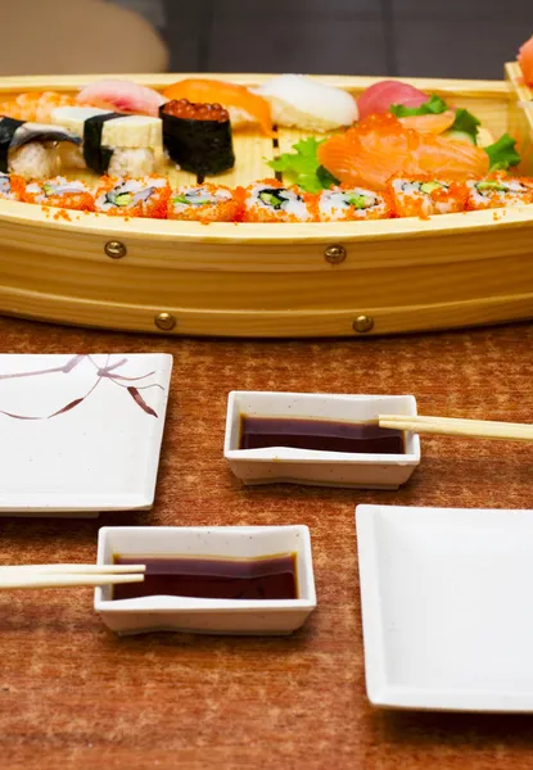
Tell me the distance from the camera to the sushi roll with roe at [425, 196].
661 millimetres
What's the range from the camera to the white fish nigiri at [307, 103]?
787 millimetres
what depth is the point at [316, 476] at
594 millimetres
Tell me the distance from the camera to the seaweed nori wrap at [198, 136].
748 millimetres
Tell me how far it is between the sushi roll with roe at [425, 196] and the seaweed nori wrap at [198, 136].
156 millimetres
